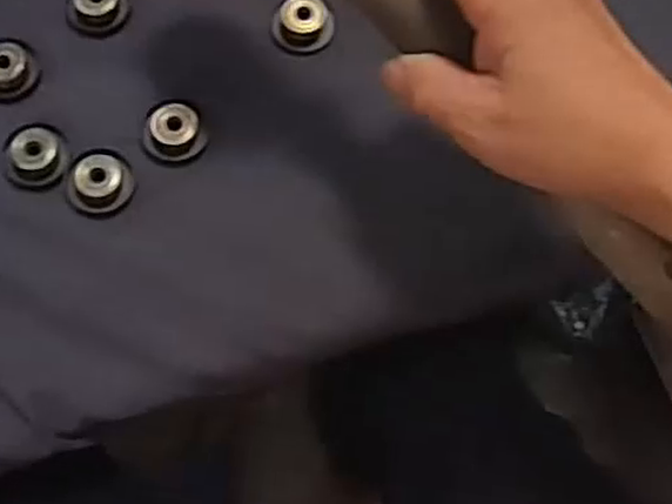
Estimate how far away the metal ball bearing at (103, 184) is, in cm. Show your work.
Endpoints: (65, 184), (134, 184)
Physical size: about 3.3 cm
Size in pixels = 134 - 65 = 69 px
Focal length: about 820 px
Depth = focal length * physical size / size in pixels = 820 * 3.3 / 69 = 39.2 cm
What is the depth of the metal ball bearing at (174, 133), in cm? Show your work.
Endpoints: (142, 134), (207, 134)
Physical size: about 3.1 cm
Size in pixels = 207 - 142 = 65 px
Depth = focal length * physical size / size in pixels = 820 * 3.1 / 65 = 39.1 cm
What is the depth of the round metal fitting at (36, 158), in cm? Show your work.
Endpoints: (36, 125), (36, 190)
Physical size: about 3.2 cm
Size in pixels = 190 - 125 = 65 px
Depth = focal length * physical size / size in pixels = 820 * 3.2 / 65 = 40.4 cm
